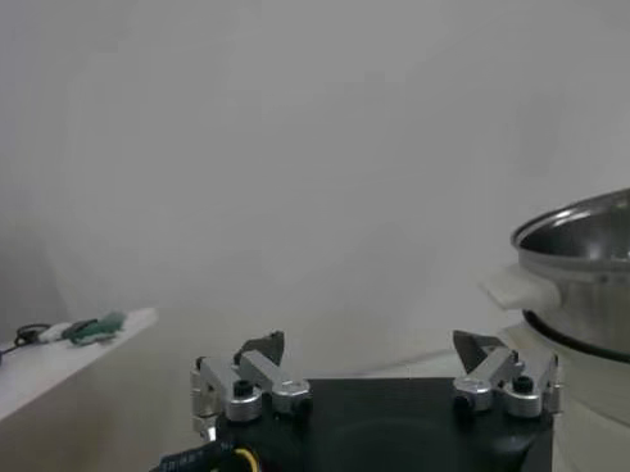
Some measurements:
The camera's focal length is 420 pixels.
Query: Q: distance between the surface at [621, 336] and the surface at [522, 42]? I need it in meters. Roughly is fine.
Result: Best guess: 0.49 meters.
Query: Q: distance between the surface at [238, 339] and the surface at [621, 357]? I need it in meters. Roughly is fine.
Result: Best guess: 0.58 meters.
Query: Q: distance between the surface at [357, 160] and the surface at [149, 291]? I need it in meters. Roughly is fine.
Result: Best guess: 0.41 meters.
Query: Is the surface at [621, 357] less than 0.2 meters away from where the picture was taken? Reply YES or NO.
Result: NO
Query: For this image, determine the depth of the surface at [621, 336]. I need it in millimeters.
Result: About 267 millimeters from the camera.
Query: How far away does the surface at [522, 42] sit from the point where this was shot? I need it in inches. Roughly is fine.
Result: Looks like 23 inches.
